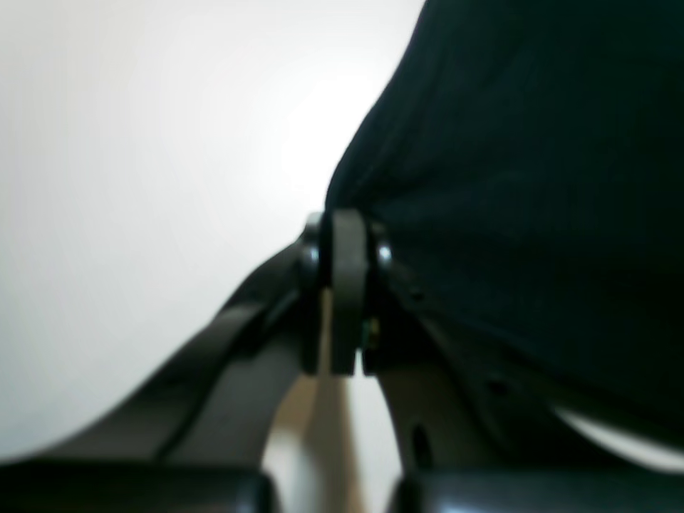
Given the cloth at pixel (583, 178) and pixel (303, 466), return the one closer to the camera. Pixel (303, 466)
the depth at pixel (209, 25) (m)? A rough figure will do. Approximately 0.16 metres
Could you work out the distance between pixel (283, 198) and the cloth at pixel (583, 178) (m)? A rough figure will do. Approximately 0.12 metres
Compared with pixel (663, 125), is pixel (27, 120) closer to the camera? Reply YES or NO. YES
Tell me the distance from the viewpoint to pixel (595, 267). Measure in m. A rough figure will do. Approximately 0.15 metres
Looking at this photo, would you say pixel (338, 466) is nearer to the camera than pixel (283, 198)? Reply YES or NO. YES
